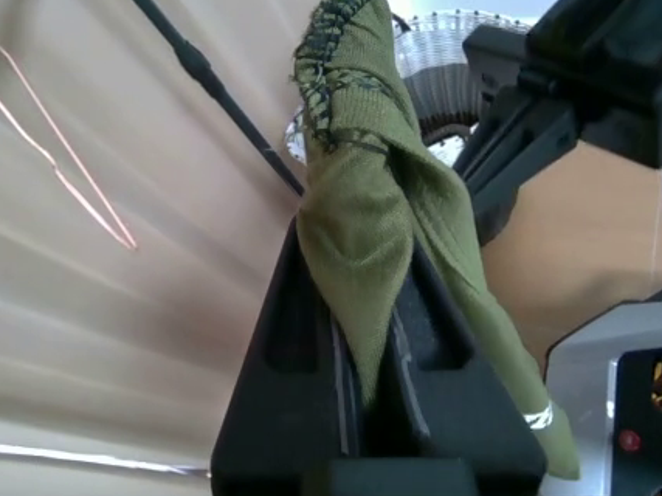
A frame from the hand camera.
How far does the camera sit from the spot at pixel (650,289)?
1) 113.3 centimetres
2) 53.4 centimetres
1) 113.3 centimetres
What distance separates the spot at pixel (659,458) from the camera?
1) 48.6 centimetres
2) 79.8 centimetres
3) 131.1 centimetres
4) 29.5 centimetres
2) 79.8 centimetres
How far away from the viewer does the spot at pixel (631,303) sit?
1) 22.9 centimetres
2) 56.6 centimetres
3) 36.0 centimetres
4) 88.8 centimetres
4) 88.8 centimetres
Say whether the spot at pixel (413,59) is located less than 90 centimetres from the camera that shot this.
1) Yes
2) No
2) No
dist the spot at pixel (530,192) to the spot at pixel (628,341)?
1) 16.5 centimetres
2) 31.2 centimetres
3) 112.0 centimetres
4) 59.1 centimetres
4) 59.1 centimetres
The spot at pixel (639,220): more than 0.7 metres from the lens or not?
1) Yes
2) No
1) Yes
